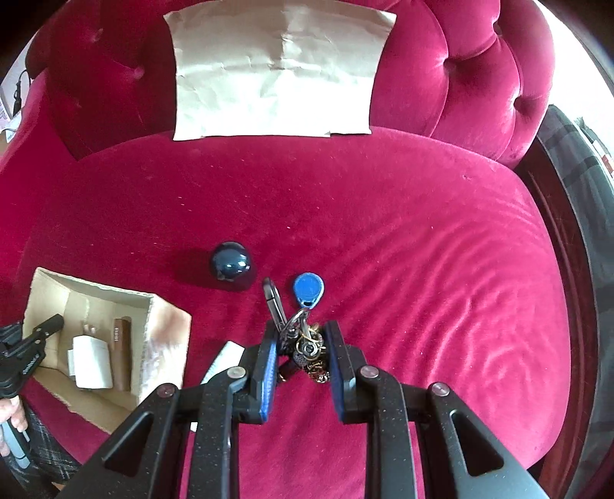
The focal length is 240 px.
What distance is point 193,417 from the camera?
61 mm

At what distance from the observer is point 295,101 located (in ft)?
0.930

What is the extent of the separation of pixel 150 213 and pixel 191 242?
0.266 ft

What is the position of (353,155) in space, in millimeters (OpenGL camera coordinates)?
(66, 145, -279)

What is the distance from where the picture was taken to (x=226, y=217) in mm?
239

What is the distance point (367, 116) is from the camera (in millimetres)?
297

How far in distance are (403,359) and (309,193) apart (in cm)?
19.5

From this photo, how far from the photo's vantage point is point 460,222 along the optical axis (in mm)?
245

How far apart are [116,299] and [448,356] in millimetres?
329

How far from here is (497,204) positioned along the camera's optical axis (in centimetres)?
26.5

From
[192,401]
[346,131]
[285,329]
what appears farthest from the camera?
[346,131]

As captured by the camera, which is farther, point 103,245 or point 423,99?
point 423,99

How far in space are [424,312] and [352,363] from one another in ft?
0.526

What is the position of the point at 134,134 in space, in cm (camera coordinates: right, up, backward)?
(-33.1, 25.8, -32.0)

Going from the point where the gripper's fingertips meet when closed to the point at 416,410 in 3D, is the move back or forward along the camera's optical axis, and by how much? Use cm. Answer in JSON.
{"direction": "back", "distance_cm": 6.8}

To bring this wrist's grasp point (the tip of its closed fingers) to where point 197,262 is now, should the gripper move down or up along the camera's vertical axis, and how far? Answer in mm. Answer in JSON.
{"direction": "up", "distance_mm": 40}

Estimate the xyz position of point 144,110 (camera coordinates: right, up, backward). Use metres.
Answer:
(-0.288, 0.282, -0.283)

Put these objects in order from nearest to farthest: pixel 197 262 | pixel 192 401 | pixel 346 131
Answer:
pixel 192 401 → pixel 197 262 → pixel 346 131

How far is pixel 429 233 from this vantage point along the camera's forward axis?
237 mm

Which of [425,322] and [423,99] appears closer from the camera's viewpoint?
[425,322]

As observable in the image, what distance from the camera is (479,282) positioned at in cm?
21.8

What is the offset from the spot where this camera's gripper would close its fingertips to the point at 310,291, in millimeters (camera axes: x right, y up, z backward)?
(5, 14, -77)

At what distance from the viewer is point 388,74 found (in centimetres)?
24.7

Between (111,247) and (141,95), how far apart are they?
0.283m

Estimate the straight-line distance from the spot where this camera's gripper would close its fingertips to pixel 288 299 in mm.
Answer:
80

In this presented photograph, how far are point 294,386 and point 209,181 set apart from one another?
0.797 ft
